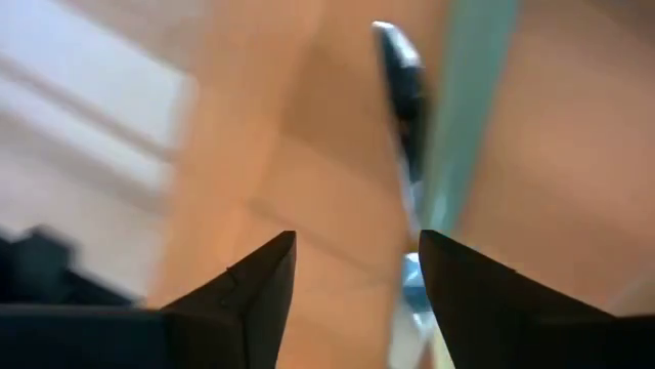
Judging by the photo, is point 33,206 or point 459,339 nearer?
point 459,339

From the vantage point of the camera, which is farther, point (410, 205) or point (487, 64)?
point (410, 205)

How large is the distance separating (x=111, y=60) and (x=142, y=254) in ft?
0.328

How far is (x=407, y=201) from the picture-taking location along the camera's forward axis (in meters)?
0.141

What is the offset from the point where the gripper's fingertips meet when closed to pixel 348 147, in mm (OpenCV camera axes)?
(-2, -34, 26)

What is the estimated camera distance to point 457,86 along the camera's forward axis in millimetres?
119

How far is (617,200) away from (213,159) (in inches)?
6.51

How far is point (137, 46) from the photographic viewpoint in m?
0.131

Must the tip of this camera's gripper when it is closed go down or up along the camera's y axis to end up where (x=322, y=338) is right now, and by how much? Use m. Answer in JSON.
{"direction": "down", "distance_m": 0.067}

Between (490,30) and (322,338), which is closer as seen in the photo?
(490,30)

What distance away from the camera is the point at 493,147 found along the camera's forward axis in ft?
0.412

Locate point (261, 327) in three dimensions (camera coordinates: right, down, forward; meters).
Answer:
(-0.014, 0.030, 0.069)

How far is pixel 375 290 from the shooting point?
0.539 feet

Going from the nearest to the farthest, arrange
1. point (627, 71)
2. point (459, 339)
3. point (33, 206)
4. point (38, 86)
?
point (459, 339) < point (627, 71) < point (38, 86) < point (33, 206)

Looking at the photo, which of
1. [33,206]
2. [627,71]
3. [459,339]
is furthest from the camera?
[33,206]

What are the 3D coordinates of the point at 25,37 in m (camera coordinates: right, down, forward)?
(-0.125, -0.062, 0.136)

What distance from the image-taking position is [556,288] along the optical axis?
5.78 inches

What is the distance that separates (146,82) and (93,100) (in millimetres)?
29

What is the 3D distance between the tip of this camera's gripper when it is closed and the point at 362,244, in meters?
0.046

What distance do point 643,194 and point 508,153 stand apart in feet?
0.173

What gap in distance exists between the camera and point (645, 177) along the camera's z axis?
0.122 metres

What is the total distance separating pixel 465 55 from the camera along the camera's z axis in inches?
4.49

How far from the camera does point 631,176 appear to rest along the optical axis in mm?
122

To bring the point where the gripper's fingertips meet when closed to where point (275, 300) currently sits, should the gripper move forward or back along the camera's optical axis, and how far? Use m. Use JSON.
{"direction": "back", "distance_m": 0.030}

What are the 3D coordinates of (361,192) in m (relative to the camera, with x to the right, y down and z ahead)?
(0.015, 0.003, 0.143)

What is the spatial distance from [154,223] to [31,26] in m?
0.097
